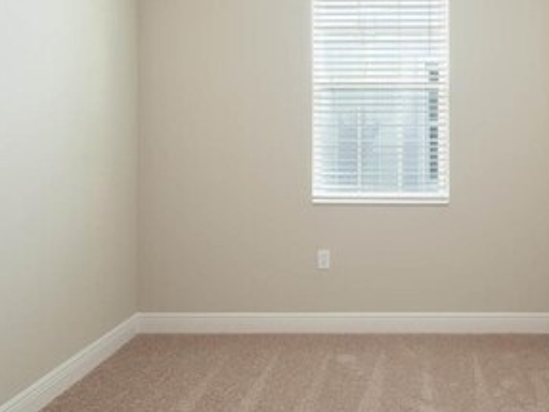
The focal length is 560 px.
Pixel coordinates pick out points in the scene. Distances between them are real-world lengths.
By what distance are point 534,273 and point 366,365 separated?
4.27 feet

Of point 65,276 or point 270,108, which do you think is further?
point 270,108

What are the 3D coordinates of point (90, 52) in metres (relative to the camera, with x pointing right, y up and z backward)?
(-0.97, 0.85, -3.28)

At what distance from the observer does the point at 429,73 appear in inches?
139

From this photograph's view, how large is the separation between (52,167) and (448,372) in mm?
2258

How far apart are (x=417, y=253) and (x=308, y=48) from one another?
1.53 m

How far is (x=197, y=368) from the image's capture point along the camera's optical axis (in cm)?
329

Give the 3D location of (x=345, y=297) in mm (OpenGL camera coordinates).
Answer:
(491, -603, -3740)

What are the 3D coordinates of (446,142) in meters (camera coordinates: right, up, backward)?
(1.14, 0.42, -3.52)

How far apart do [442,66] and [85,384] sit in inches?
108

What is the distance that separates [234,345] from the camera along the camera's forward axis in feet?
11.9

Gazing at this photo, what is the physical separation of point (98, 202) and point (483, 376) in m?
2.34

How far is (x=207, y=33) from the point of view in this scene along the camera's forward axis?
148 inches

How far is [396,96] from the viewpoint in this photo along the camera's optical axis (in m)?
3.61

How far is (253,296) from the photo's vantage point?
386 centimetres

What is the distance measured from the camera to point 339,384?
2.92 meters

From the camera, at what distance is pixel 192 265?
12.9 feet

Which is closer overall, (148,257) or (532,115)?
(532,115)

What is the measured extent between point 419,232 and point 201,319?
61.0 inches

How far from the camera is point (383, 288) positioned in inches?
145
